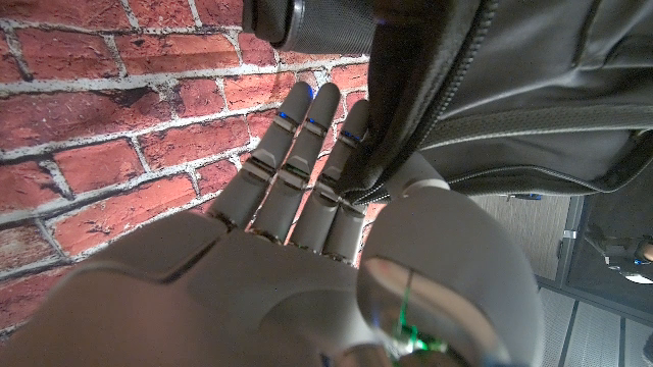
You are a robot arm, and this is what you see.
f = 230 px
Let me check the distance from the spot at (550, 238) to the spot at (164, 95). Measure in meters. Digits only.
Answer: 2.300
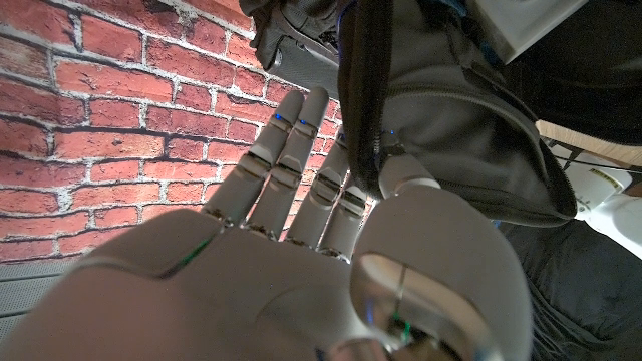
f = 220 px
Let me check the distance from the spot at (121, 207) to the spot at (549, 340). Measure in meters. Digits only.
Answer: 1.433
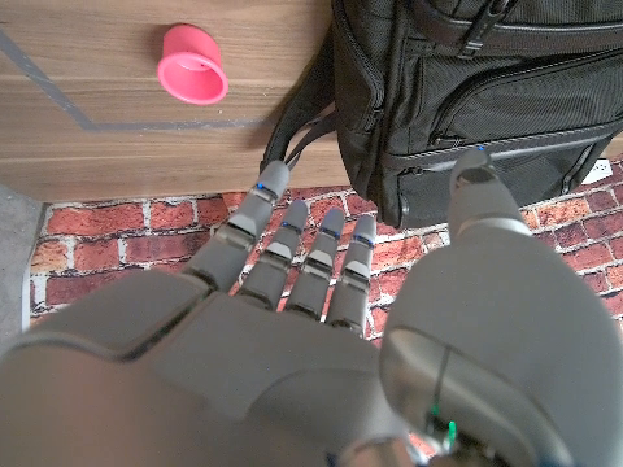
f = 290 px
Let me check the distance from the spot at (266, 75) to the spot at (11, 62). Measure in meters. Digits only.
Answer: 0.262
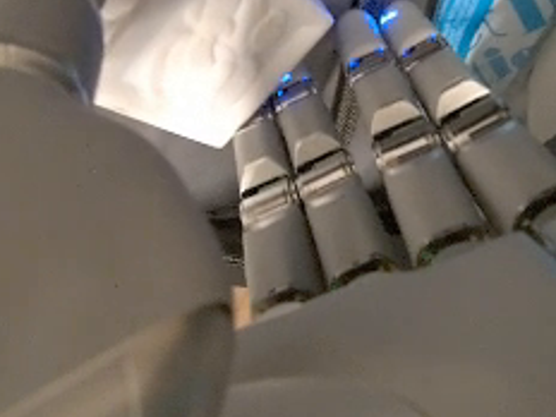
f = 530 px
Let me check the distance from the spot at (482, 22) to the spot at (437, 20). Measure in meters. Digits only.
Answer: 0.016
